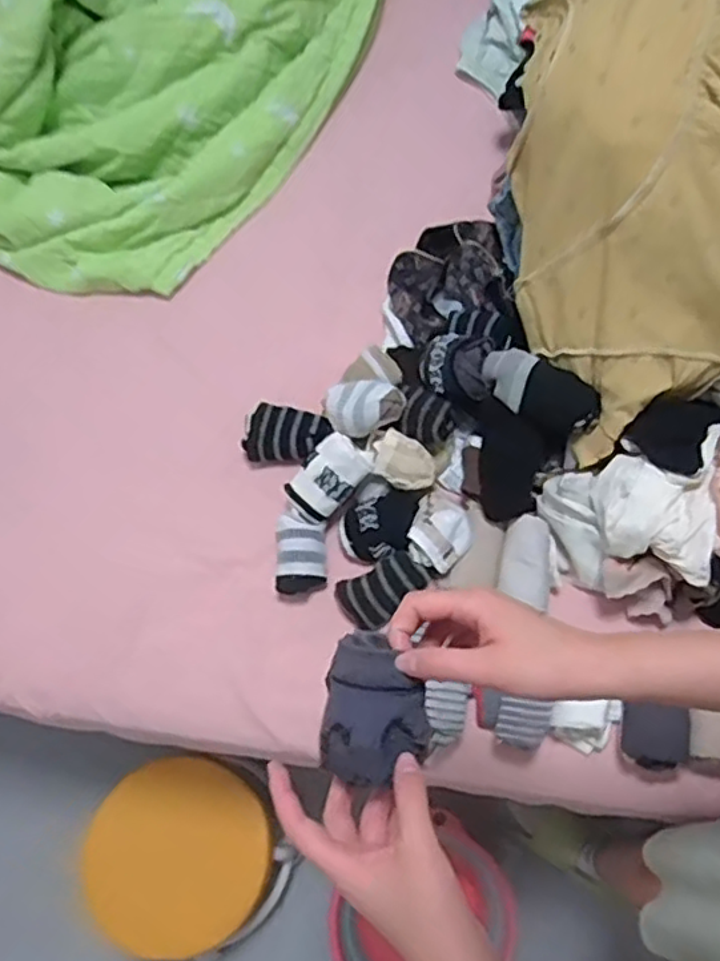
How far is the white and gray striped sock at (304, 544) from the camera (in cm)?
79.4
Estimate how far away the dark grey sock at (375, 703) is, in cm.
42.8
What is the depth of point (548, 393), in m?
0.750
